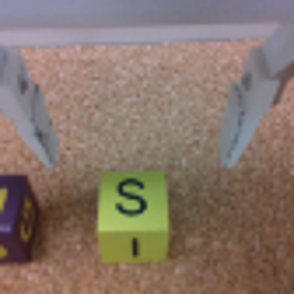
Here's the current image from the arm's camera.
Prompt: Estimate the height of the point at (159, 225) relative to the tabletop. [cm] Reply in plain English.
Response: It's 3.5 cm up.

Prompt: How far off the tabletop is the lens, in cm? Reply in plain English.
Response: The camera is at 19.1 cm.

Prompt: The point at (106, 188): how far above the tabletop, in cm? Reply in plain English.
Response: Its height is 3.5 cm.

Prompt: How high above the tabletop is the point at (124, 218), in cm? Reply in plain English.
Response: Its height is 3.5 cm.

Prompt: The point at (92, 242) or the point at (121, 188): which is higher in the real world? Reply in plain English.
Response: It's the point at (121, 188).

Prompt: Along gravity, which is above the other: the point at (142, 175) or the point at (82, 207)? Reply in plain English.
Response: The point at (142, 175) is higher.

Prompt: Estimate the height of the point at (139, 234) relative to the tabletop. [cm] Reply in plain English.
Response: It's 3.0 cm up.

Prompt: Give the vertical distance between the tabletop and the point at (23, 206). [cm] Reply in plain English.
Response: Its height is 2.9 cm.

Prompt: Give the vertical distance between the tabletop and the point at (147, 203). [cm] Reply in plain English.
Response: Its height is 3.5 cm.

